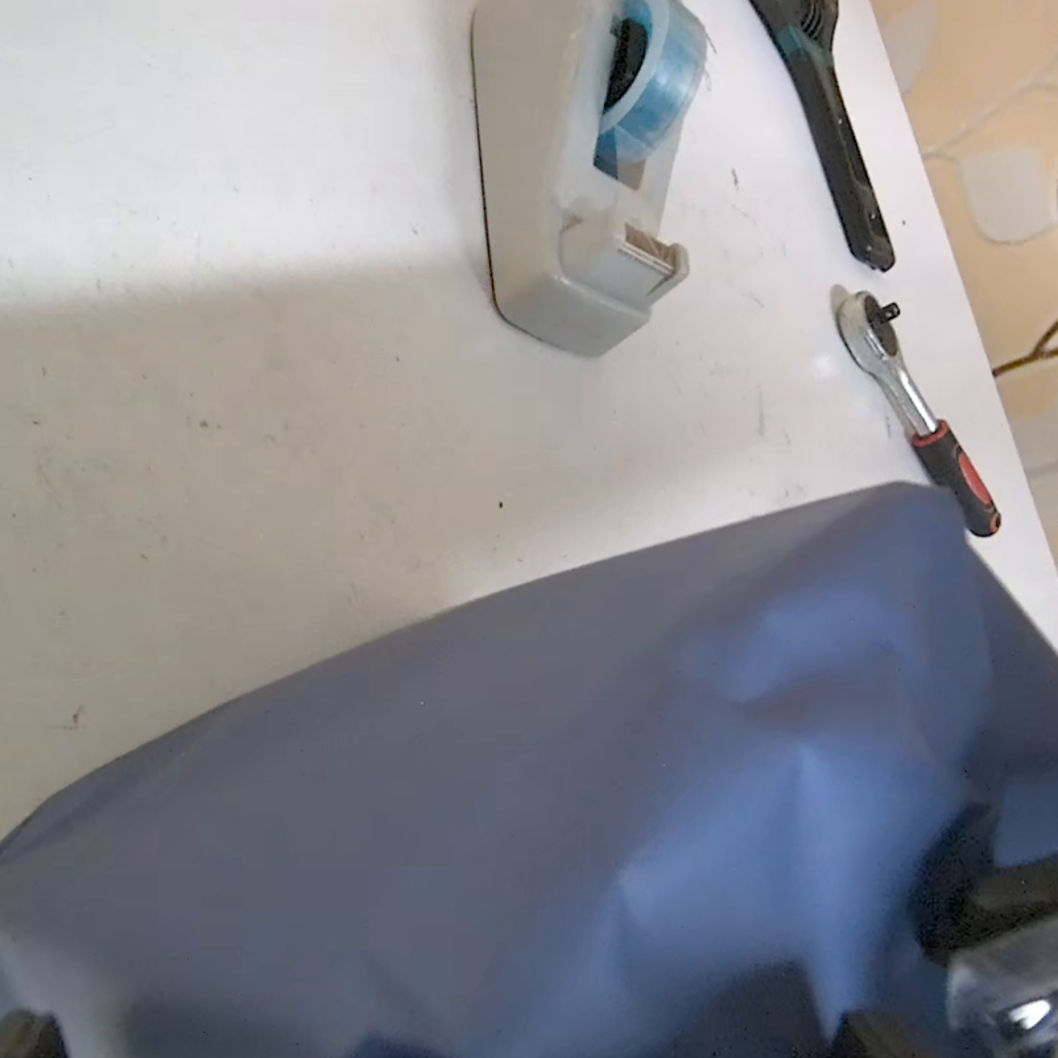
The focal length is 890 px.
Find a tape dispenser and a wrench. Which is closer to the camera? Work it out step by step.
Tape dispenser: at (570, 140), depth ≈ 26.6 cm
Wrench: at (805, 63), depth ≈ 45.5 cm
Compare the depths: 26.6 < 45.5
Closer: tape dispenser
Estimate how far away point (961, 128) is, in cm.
60.1
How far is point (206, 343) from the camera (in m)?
0.21
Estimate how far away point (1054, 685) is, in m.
0.14
